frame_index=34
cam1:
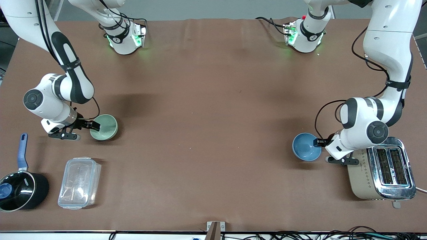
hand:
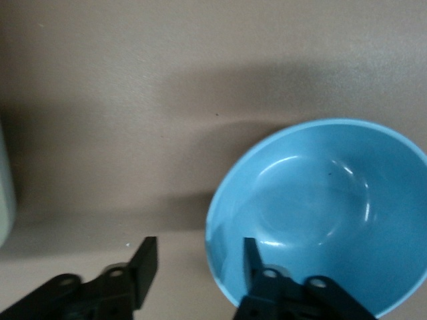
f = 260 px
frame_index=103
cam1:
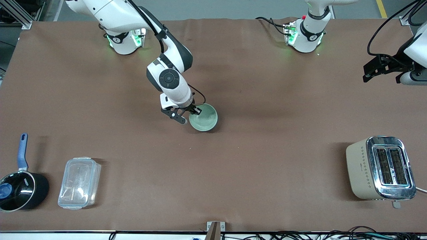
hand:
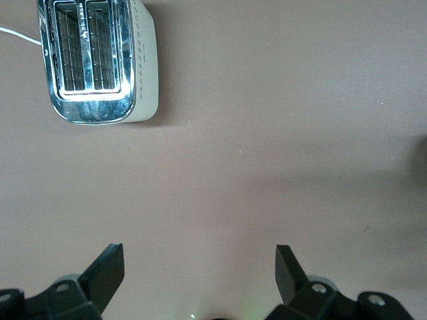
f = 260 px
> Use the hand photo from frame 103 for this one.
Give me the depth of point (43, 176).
roughly 65.1 cm
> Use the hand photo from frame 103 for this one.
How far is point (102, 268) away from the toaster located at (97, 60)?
roughly 43.2 cm
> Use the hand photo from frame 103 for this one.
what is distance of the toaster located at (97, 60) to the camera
roughly 45.2 cm
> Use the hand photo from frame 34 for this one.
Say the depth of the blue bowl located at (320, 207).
roughly 18.9 cm
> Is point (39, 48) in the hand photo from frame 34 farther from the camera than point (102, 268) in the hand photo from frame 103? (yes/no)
yes
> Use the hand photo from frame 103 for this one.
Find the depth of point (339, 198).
roughly 63.0 cm
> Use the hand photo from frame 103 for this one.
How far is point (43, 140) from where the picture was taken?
roughly 63.5 cm
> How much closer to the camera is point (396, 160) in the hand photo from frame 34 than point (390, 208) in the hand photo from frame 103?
47.7 cm
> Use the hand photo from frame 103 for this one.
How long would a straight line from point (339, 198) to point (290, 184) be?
roughly 12.6 cm
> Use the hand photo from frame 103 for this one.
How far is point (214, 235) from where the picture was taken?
roughly 65.9 cm
